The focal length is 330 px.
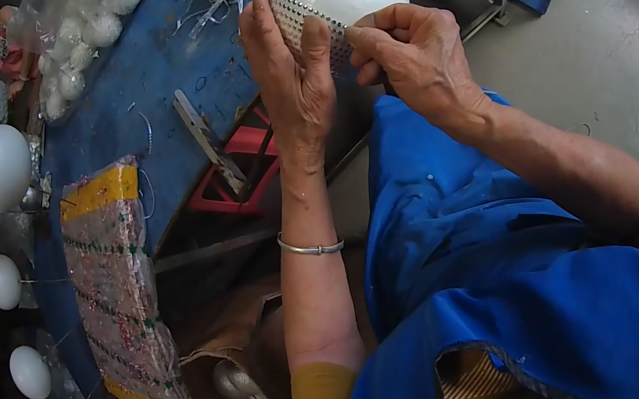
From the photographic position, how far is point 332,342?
300mm

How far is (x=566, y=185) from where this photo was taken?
0.667 feet

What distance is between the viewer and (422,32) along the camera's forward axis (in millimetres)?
197

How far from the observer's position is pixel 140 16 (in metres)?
0.583

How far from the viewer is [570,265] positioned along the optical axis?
6.80 inches

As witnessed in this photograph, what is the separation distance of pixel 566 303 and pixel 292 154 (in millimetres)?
229

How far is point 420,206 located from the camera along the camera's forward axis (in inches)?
17.93

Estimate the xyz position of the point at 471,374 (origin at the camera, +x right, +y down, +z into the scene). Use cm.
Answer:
(9.1, 11.7, 17.6)

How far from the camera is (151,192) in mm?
541

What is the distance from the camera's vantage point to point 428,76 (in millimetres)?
190

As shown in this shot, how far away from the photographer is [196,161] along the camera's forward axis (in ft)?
1.596

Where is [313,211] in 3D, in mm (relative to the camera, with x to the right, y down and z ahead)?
(-5, 10, 283)

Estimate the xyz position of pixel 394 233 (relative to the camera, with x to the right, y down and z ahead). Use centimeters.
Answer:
(10.5, 4.8, 45.5)
